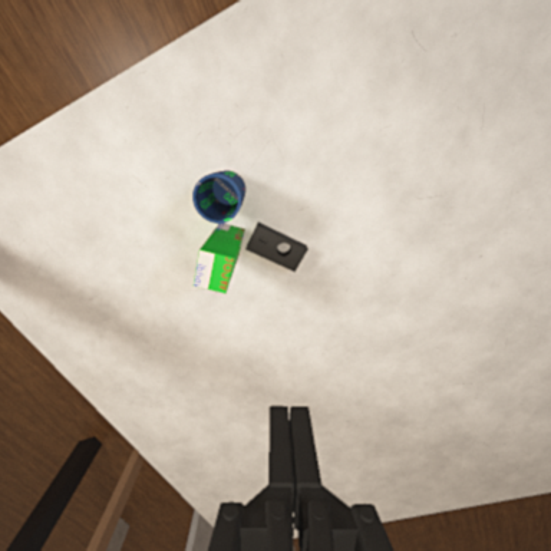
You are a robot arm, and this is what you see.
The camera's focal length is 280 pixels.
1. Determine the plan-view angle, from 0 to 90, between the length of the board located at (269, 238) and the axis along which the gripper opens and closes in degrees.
25
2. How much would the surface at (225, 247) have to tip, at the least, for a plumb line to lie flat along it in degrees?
0
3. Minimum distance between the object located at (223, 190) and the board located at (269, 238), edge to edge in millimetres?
33
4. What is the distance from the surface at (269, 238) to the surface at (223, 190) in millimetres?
86
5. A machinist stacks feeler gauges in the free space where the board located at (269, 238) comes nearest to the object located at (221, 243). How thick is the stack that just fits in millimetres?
7
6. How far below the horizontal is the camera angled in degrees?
65
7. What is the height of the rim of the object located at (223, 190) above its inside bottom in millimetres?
75
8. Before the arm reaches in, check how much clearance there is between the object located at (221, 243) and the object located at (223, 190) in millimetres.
20
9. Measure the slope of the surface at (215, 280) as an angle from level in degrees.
0
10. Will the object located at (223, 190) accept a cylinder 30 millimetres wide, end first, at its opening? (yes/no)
Yes.
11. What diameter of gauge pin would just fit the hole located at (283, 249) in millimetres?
19
